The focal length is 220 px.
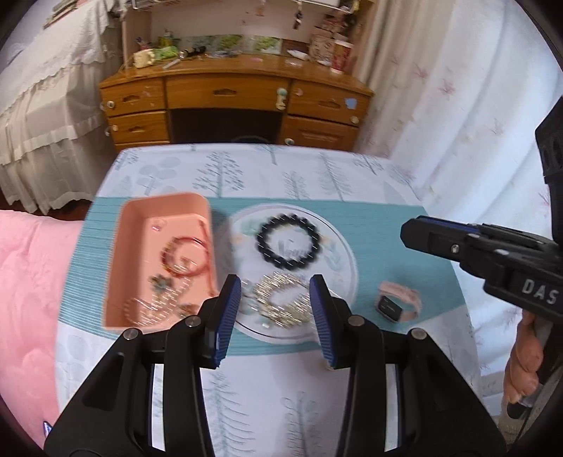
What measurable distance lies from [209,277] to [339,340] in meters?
0.215

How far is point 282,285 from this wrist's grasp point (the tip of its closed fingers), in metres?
0.138

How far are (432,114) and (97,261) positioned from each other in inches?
32.91

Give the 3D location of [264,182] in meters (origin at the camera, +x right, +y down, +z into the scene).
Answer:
(-0.020, -0.067, 0.370)

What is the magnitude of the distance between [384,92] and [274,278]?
83.5cm

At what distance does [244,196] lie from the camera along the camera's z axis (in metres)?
0.344

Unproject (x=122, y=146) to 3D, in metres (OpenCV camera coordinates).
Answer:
(-0.760, -0.373, 0.823)

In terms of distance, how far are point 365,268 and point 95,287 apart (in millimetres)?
387

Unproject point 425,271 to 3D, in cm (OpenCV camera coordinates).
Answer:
(25.6, 8.7, 30.1)

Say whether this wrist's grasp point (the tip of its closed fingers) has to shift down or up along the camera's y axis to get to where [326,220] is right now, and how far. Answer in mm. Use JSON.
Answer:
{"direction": "up", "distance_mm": 36}

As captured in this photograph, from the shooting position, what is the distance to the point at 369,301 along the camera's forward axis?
10.27 inches

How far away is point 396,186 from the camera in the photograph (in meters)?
0.432

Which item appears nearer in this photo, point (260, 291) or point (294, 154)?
point (260, 291)

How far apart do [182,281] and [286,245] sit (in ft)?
0.485

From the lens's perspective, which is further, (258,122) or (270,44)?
(270,44)

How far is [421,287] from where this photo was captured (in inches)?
11.06

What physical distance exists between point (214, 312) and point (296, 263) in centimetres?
20.0

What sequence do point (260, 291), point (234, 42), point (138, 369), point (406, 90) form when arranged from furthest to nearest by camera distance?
1. point (234, 42)
2. point (406, 90)
3. point (260, 291)
4. point (138, 369)

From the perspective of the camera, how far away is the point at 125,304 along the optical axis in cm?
20.2

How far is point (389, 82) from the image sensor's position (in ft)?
2.066

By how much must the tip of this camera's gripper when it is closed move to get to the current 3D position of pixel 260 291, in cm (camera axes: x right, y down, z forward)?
(-1.8, 4.8, 11.8)

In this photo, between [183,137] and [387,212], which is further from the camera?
[183,137]

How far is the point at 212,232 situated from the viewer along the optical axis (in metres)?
0.296

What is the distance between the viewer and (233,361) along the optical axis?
7.76 inches

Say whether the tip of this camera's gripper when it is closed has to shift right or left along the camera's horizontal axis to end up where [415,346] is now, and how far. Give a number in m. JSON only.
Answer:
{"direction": "right", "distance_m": 0.050}

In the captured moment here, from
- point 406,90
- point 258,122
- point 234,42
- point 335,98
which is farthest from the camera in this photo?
point 234,42

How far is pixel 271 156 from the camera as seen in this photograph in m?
0.420
